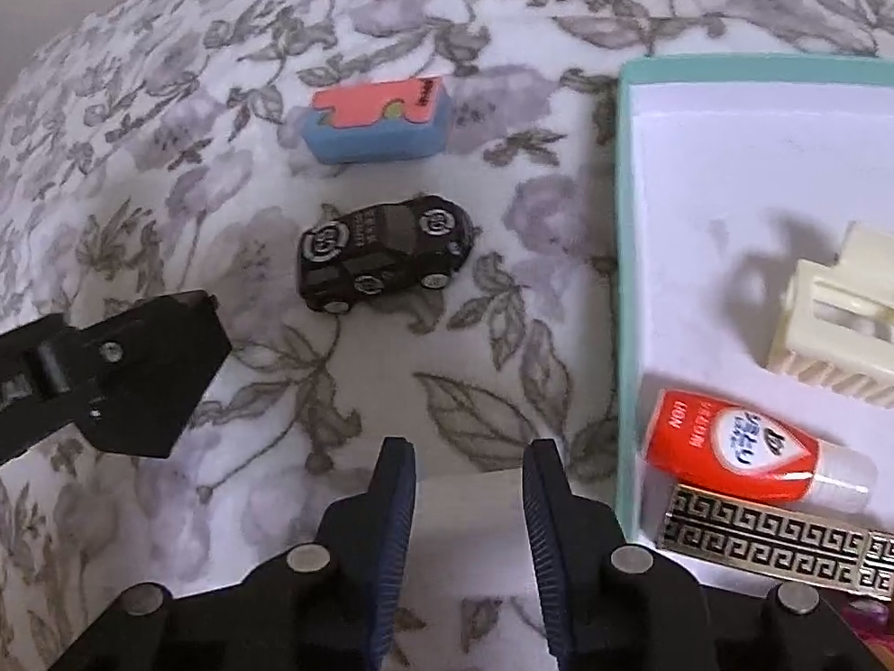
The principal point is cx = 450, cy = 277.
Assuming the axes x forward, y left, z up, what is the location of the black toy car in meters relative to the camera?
0.203, 0.028, 0.022
